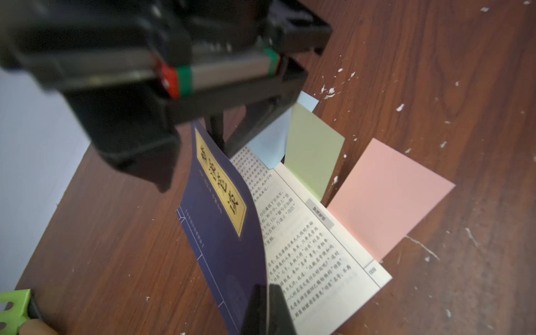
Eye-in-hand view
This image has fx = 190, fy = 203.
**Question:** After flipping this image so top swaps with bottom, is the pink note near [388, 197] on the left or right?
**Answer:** right

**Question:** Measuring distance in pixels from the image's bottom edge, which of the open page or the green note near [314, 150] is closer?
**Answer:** the open page

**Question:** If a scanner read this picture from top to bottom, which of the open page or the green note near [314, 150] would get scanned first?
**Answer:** the green note

